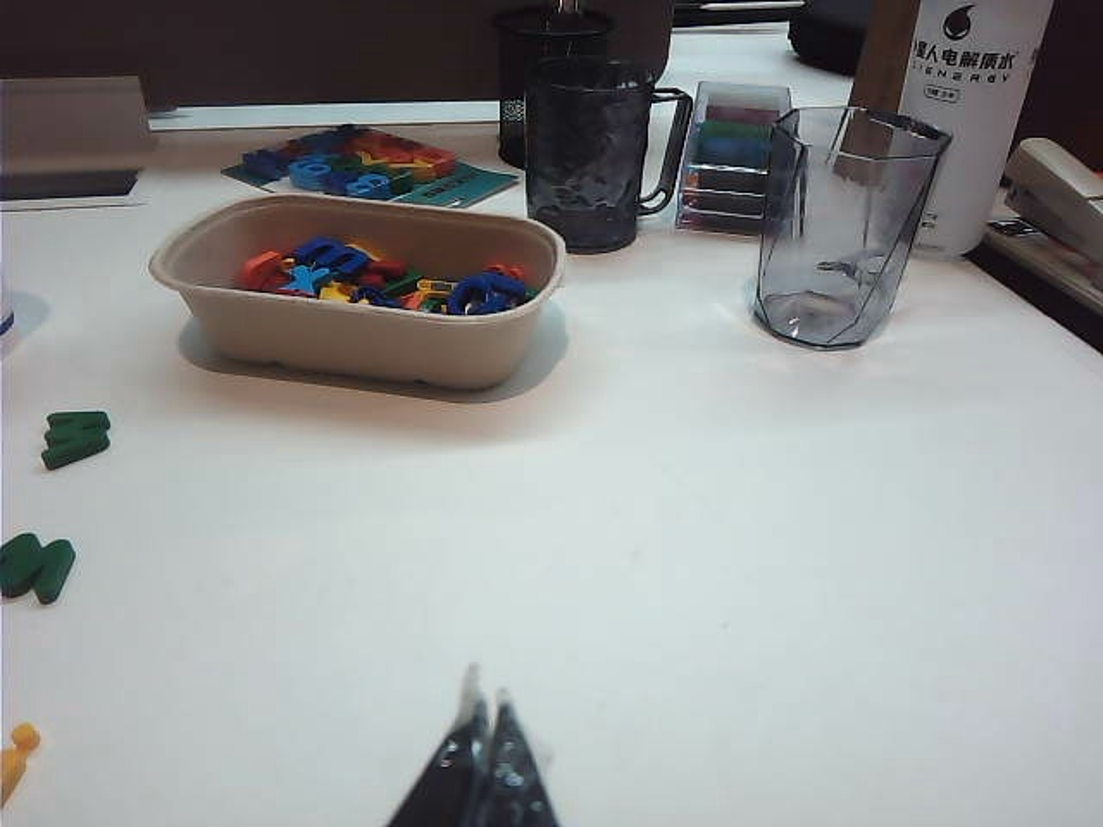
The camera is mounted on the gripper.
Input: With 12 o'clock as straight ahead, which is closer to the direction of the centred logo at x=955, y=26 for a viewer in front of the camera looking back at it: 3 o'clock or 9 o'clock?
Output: 9 o'clock
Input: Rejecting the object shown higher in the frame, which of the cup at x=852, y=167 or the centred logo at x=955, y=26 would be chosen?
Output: the cup
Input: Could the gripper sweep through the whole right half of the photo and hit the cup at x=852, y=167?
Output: yes
